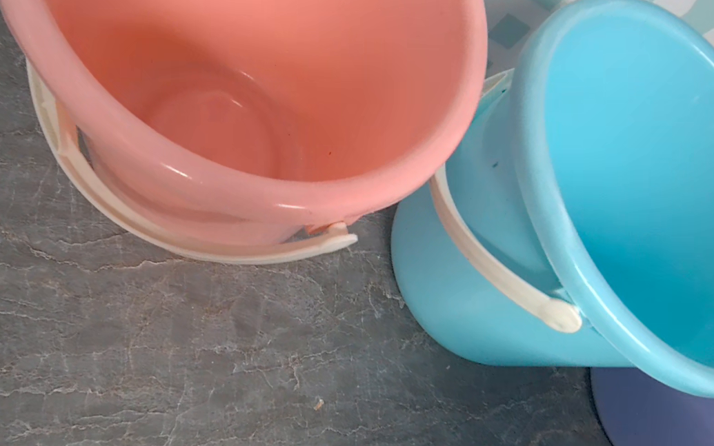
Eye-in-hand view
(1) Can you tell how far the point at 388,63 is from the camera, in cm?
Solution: Somewhere near 27.8 centimeters.
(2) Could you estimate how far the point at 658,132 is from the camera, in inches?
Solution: 14.8 inches from the camera.
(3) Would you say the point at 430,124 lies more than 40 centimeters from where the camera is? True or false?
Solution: False
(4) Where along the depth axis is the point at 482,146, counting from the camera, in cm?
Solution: 28.9 centimeters, roughly.
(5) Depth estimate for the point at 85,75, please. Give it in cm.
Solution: It's 14.7 centimeters away.
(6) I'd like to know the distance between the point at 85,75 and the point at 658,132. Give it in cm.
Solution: It comes to 37.9 centimeters.
